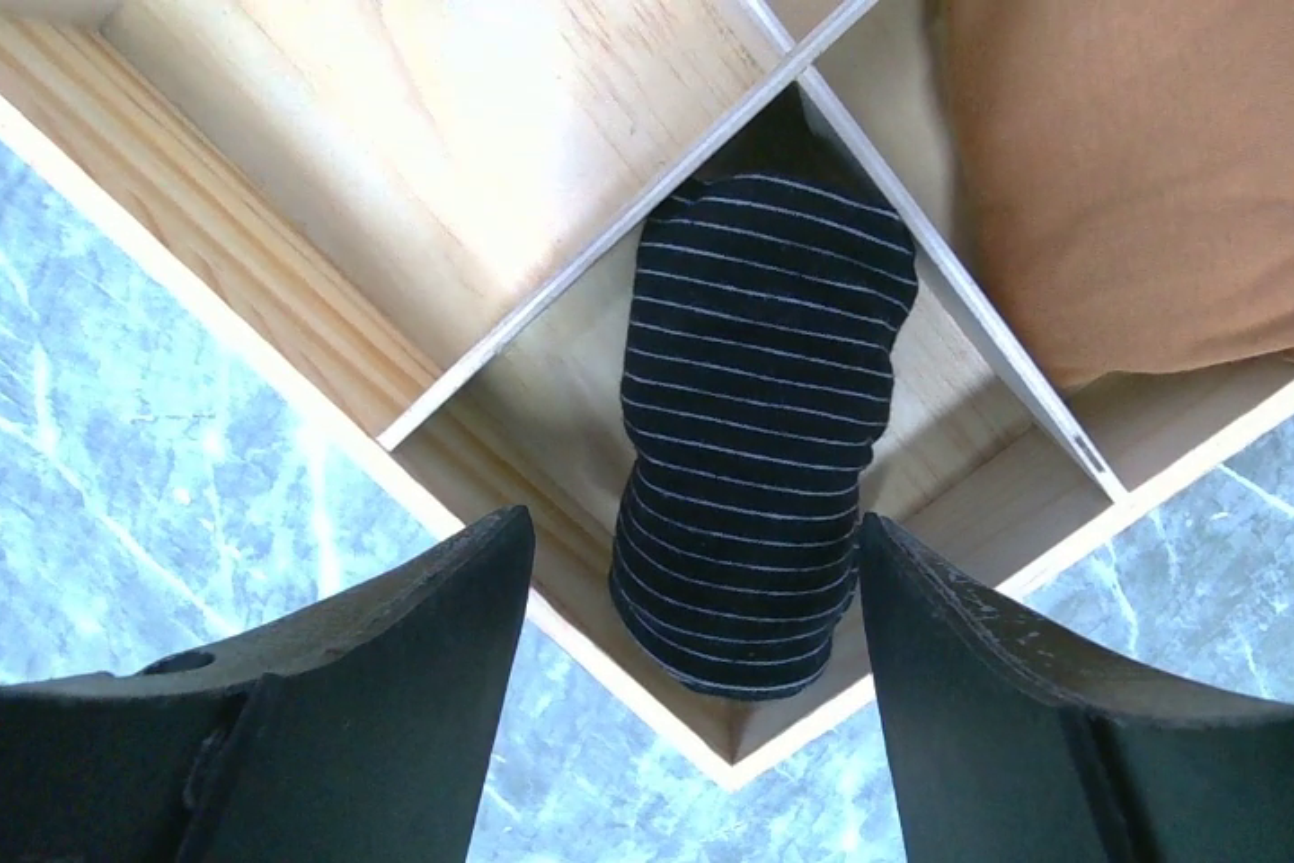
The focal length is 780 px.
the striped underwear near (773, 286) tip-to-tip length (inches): 3.9
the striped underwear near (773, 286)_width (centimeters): 4.9
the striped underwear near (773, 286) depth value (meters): 0.141
